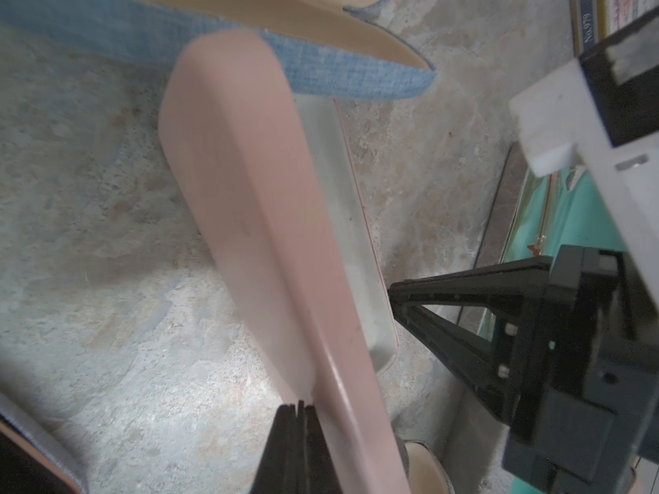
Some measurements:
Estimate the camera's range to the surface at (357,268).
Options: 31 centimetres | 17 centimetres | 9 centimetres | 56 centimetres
17 centimetres
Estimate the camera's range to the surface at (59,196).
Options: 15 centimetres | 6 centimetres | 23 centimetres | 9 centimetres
9 centimetres
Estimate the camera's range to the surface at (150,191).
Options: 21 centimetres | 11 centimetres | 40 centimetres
11 centimetres
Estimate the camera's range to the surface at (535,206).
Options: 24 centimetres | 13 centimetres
24 centimetres
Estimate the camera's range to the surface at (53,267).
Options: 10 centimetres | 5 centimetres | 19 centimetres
10 centimetres
